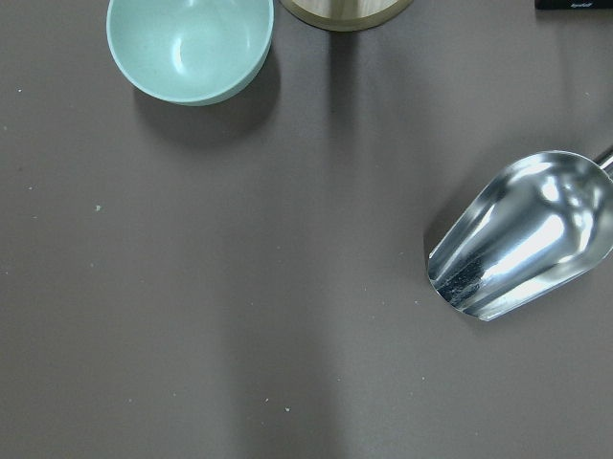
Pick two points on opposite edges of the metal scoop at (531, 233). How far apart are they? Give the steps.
Actual size: about 9.9 cm
Edges: (499, 172), (559, 286)
Size in the image = sqrt((559 - 499)^2 + (286 - 172)^2) = 129 px
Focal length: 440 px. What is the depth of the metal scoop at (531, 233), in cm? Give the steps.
Distance from the camera = focal length * actual size / size in the image = 440 * 9.9 / 129 = 33.8 cm
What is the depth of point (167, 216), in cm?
39.7
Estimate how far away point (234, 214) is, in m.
0.391
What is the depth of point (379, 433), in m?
0.370
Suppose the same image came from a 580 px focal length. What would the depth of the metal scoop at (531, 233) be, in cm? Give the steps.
Distance from the camera = focal length * actual size / size in the image = 580 * 9.9 / 129 = 44.5 cm
